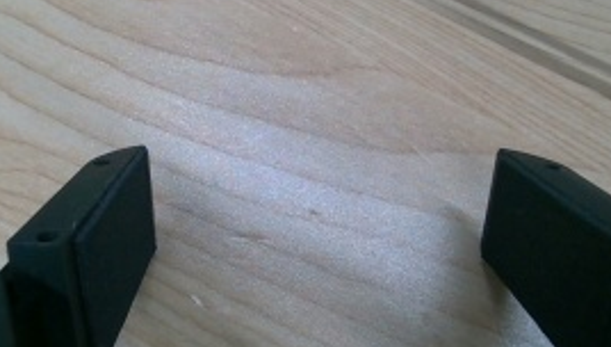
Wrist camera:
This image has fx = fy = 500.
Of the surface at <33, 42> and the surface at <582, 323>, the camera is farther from the surface at <33, 42>.
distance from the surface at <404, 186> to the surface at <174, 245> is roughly 52 mm
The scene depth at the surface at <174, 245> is 104 mm.
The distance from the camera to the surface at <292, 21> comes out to 133 mm.
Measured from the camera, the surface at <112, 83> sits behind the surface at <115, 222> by 48 mm.
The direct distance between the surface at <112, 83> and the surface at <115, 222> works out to 60 mm.
